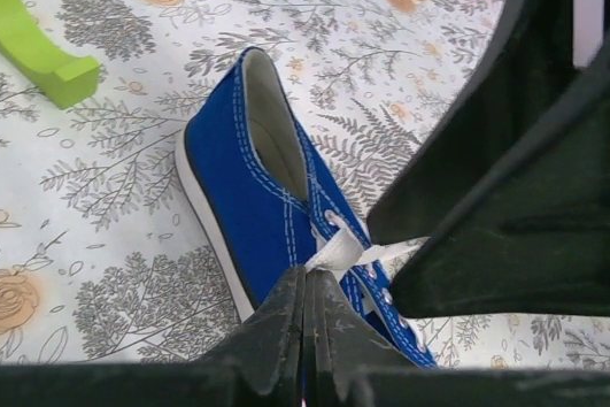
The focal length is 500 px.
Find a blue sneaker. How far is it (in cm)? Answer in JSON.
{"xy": [273, 210], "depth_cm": 24.4}
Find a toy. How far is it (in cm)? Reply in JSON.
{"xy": [63, 75], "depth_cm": 26.4}
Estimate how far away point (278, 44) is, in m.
0.395
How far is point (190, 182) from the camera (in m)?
0.277
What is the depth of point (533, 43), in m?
0.161
